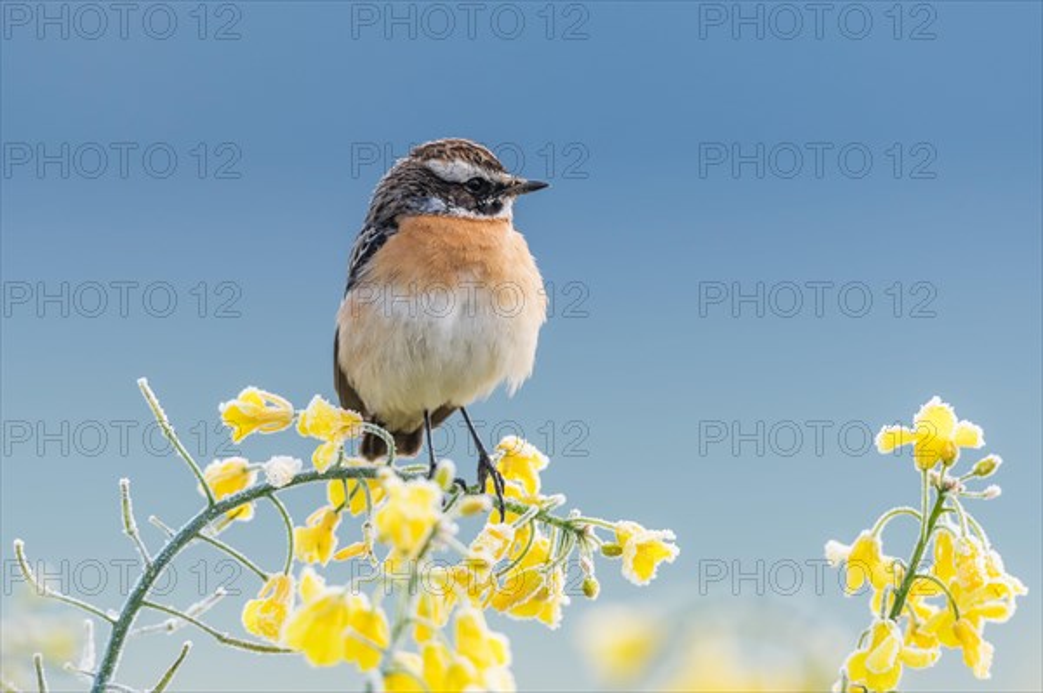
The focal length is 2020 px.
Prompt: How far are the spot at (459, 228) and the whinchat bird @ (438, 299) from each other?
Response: 0.027 metres

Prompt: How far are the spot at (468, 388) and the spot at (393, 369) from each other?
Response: 0.021 metres

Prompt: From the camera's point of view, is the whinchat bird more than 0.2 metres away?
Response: yes

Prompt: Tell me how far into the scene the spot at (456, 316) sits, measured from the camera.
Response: 0.532 metres

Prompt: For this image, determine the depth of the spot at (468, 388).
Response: 0.535 metres

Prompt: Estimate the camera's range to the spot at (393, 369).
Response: 0.529 metres

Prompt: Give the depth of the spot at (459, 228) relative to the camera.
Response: 0.551 metres

